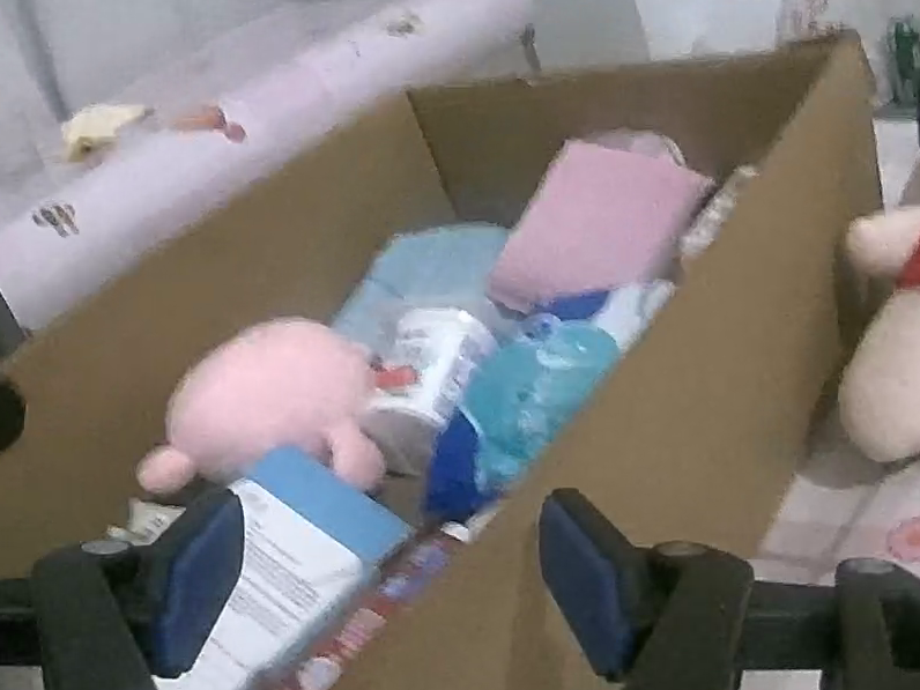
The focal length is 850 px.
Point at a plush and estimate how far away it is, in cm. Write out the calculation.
Position in the image: (289, 383)
Edges: (168, 409), (367, 403)
Span in the image = √((367 - 168)² + (409 - 403)²) = 199 px
Physical span ≈ 8.6 cm
Distance from the camera = focal length × physical span / span in the image = 850 × 8.6 / 199 = 36.7 cm
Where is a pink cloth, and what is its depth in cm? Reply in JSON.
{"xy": [603, 221], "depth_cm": 38.8}
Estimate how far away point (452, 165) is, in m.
0.491
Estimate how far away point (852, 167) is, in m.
0.302
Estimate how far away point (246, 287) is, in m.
0.426
